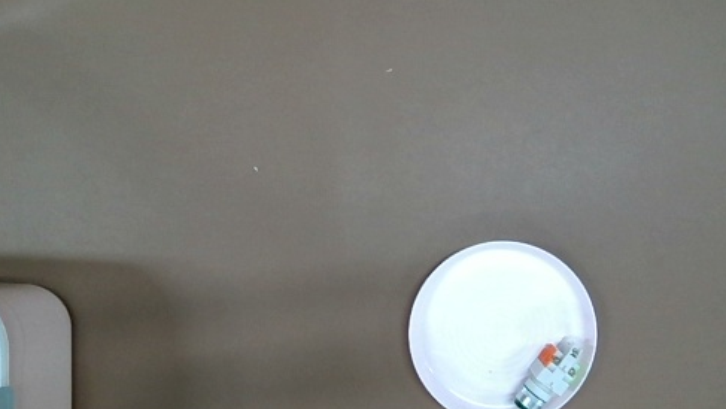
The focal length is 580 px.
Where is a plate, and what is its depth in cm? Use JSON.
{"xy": [501, 299], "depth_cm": 58.3}
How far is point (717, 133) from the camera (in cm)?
57.2
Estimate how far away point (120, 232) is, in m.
0.598
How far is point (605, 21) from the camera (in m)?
0.572
